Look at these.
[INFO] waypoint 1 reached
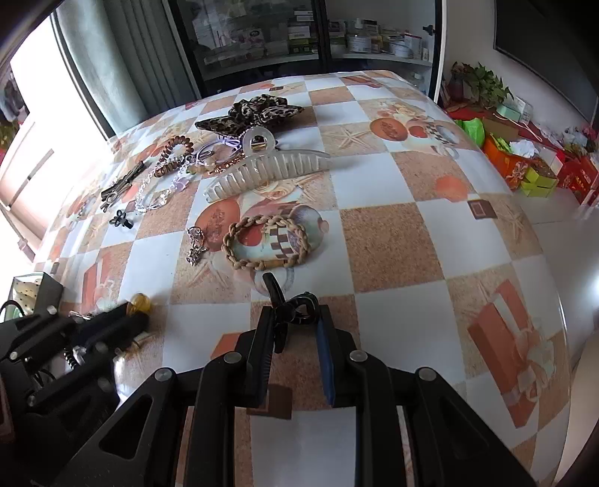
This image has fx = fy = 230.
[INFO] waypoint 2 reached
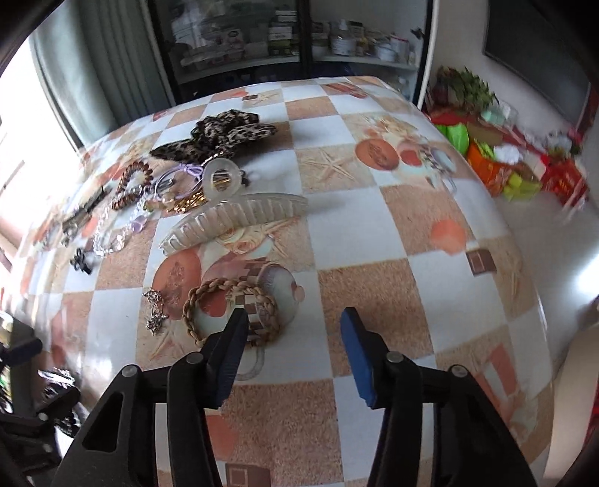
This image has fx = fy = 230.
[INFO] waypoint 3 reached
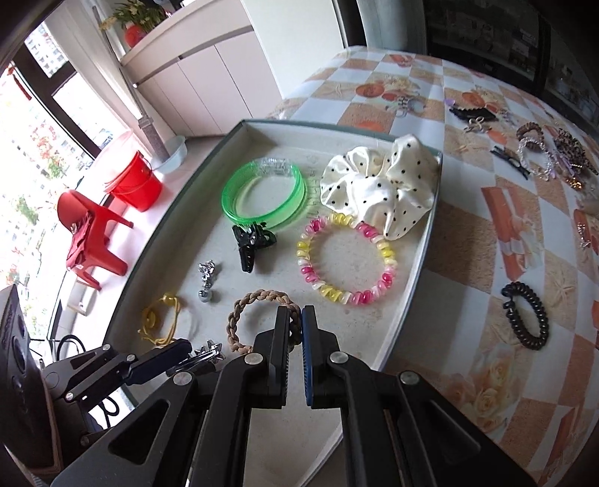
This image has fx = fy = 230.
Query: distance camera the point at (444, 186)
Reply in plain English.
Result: The point at (444, 186) lies at roughly 6.6 in from the camera.
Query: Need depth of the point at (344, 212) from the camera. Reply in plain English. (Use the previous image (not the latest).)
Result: Looking through the camera, the point at (344, 212) is about 6.4 in away.
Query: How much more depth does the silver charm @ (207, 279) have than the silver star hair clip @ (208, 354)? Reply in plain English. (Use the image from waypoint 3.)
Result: The offset in depth of the silver charm @ (207, 279) relative to the silver star hair clip @ (208, 354) is 1.4 in.
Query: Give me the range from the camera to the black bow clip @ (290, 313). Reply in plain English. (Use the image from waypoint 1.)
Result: Along the camera's viewing axis, the black bow clip @ (290, 313) is 4.5 in out.
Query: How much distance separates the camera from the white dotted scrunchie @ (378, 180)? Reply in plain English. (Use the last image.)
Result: Relative to the camera, the white dotted scrunchie @ (378, 180) sits at a depth of 5.3 in.
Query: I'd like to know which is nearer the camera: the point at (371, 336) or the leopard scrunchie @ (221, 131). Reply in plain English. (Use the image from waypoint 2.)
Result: Between the point at (371, 336) and the leopard scrunchie @ (221, 131), the lens is nearest to the point at (371, 336).
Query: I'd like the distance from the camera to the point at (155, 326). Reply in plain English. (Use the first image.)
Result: From the lens, the point at (155, 326) is about 5.5 in away.
